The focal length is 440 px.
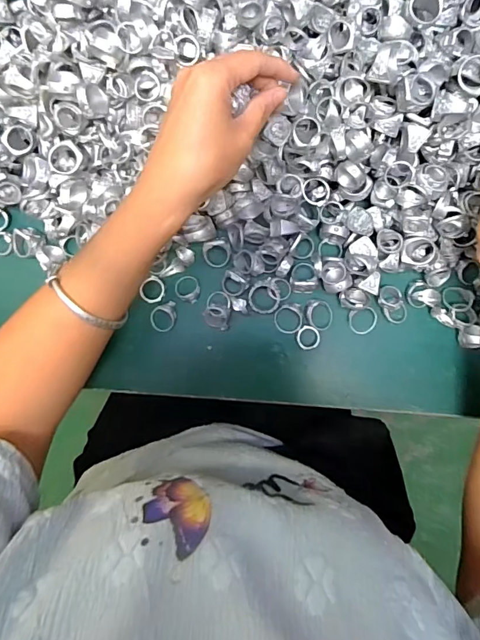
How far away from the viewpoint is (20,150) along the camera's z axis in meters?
0.37

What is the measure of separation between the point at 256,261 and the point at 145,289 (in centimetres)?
10.3

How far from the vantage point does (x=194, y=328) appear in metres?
0.40

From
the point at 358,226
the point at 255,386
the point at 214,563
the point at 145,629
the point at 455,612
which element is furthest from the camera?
the point at 255,386

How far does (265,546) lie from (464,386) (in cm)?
24.3

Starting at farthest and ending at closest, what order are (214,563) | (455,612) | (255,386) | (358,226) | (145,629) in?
(255,386), (358,226), (455,612), (214,563), (145,629)

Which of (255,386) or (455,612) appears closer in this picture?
(455,612)

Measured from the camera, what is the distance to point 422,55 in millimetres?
307

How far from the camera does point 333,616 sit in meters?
0.23

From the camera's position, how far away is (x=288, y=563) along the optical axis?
0.24m

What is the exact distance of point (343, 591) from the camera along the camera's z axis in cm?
23.5

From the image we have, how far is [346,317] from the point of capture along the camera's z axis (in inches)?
15.39

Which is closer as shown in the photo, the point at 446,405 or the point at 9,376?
the point at 9,376

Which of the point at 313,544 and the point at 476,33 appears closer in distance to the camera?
the point at 313,544

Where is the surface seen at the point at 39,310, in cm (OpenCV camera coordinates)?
(-13.0, -0.9, 29.1)

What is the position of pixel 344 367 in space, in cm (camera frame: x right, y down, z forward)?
(9.4, 3.9, 39.7)

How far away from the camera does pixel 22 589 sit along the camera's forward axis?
0.24 m

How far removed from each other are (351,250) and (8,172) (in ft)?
1.03

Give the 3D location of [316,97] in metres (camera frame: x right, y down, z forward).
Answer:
(0.063, -0.182, 0.331)

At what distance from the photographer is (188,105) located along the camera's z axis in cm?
24.1

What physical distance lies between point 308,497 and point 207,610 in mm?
99

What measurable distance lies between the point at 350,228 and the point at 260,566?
255 millimetres

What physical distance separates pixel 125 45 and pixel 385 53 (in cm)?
19.0
